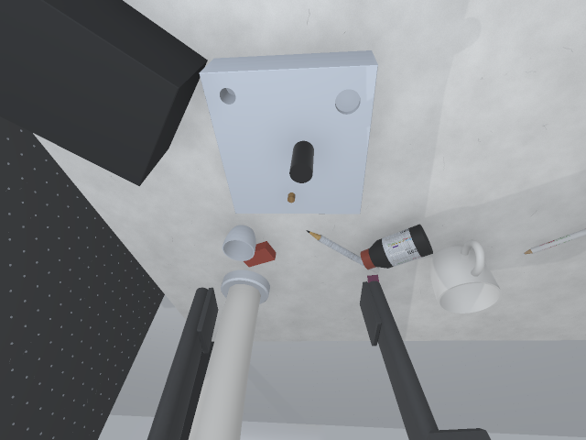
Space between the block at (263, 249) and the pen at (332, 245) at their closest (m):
0.070
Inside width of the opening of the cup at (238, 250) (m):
0.045
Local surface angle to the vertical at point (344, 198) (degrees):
90
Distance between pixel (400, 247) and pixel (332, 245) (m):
0.099
